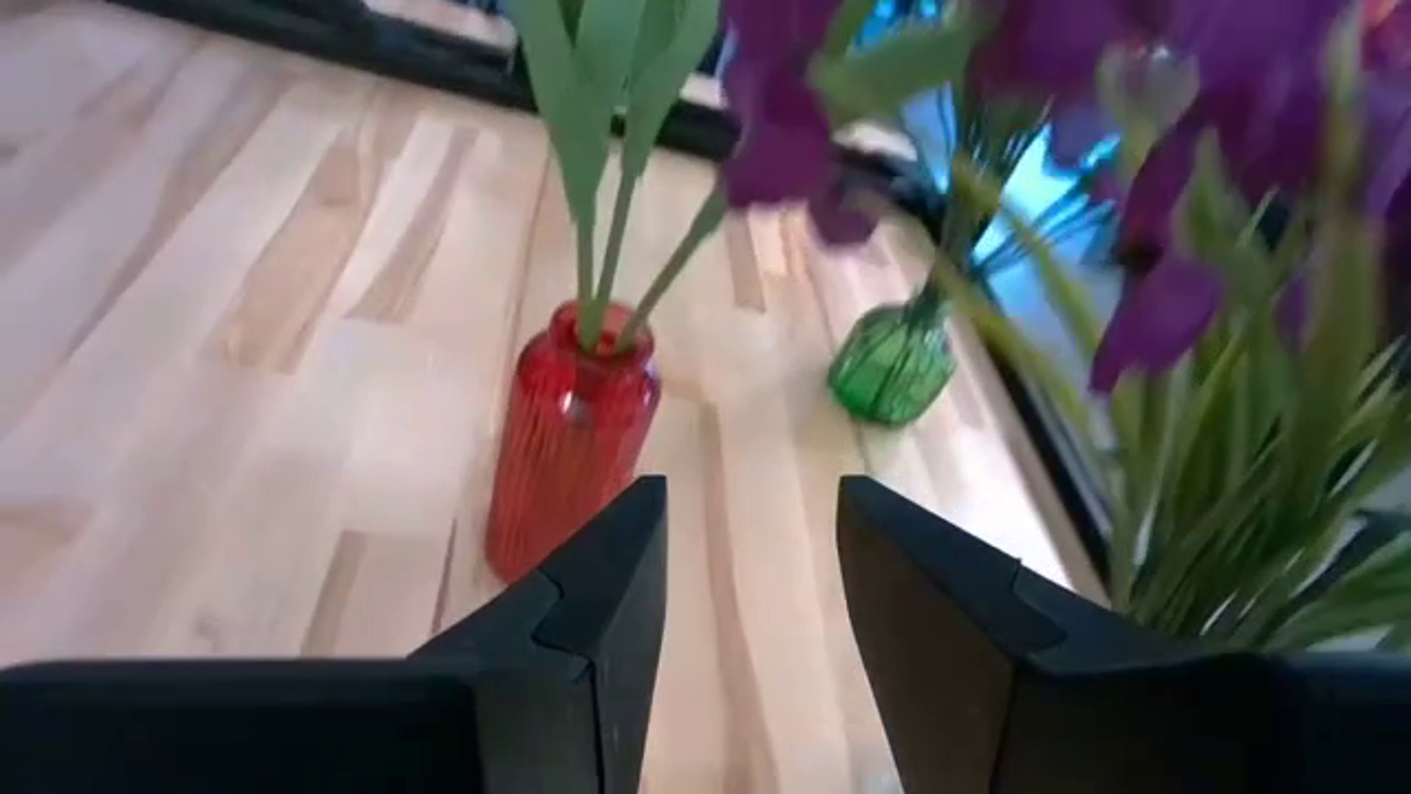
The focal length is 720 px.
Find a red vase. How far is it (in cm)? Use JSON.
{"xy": [585, 395], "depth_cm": 24.2}
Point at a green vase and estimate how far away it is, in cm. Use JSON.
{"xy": [894, 365], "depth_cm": 44.2}
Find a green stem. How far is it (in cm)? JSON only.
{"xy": [708, 219], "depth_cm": 18.9}
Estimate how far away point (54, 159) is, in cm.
39.6
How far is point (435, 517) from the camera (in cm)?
31.9
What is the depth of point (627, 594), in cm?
6.8
